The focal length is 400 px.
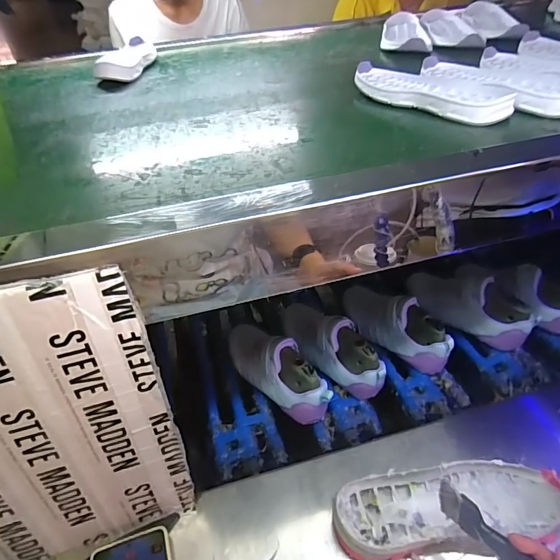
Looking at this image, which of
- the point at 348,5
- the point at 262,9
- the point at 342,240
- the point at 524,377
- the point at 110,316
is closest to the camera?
the point at 110,316

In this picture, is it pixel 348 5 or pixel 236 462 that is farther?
pixel 348 5

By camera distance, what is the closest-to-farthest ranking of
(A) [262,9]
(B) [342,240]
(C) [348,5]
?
1. (B) [342,240]
2. (C) [348,5]
3. (A) [262,9]

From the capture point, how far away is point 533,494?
0.465 m

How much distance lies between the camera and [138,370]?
34.4cm

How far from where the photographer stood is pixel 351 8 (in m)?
1.395

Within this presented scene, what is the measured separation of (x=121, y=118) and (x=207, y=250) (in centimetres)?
34.1

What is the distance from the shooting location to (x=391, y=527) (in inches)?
17.29

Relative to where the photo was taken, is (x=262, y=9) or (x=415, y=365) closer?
(x=415, y=365)

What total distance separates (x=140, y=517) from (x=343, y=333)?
347 millimetres

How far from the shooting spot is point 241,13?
133.4cm

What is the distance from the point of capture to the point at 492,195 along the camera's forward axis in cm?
93.7

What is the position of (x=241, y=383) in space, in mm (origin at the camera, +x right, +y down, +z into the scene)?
(-62, 165, 647)

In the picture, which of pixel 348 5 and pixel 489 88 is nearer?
pixel 489 88

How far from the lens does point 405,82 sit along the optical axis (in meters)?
0.546

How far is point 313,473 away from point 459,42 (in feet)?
2.302

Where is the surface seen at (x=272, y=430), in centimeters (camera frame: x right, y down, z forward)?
(-1.2, 21.5, 58.6)

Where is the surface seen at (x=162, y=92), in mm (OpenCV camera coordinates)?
(-177, -283, 589)

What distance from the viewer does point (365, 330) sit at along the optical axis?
695mm

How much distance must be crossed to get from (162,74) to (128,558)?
68.8 cm

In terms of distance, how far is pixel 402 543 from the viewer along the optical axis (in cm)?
41.8

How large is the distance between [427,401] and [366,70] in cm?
48.4

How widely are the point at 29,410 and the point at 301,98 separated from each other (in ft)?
1.548
